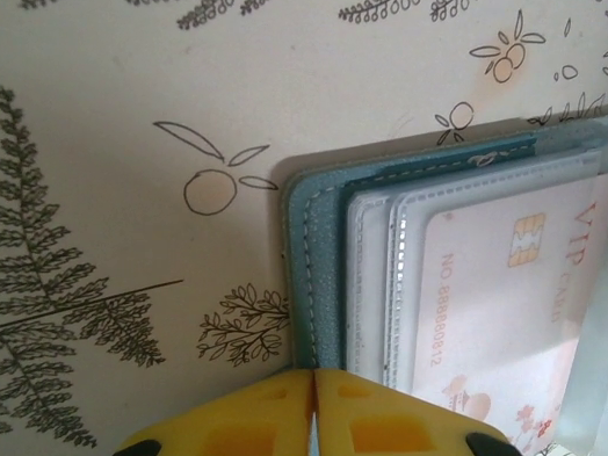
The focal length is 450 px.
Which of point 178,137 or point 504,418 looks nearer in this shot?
point 178,137

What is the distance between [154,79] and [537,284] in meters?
0.093

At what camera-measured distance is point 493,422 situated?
118mm

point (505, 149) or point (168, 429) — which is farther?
point (505, 149)

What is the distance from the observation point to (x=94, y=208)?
6.7cm

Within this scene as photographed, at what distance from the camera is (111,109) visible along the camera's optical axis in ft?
0.207

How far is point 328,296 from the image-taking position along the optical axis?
8.6cm

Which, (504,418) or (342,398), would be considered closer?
(342,398)

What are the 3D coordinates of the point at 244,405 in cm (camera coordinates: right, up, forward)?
(-1.0, -2.9, 7.4)

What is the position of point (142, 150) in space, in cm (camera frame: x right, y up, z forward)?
(-2.4, 1.2, 6.7)

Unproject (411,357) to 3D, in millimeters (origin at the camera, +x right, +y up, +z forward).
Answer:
(22, -27, 95)

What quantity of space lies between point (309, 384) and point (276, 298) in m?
0.017

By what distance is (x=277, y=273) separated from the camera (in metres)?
0.085

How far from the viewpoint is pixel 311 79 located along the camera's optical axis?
7.4 cm

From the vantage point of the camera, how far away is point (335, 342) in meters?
0.091

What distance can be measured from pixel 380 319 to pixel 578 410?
8.8cm

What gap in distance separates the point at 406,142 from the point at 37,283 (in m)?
0.067

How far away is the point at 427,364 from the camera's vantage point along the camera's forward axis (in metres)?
0.097

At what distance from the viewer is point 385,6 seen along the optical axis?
0.075 meters

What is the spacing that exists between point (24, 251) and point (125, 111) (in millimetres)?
25

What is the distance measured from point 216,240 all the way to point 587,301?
10.1 cm

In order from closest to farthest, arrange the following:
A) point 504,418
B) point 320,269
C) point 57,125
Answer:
point 57,125 → point 320,269 → point 504,418

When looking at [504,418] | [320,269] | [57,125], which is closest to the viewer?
[57,125]
